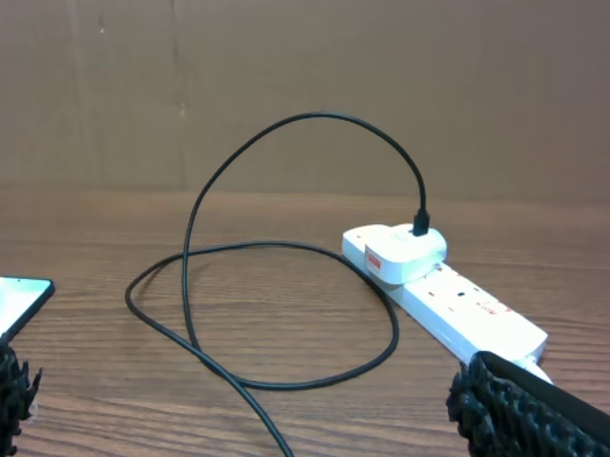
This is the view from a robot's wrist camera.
From the camera's view, to sweep the plug @ (396, 252) away from the gripper, do you sweep to the right?
yes
In the camera image, which side of the socket @ (460, 306), left or right, is the one nearer the gripper?
left
Turn this picture through a half turn: is the socket @ (460, 306) then on the right or left of it?
left
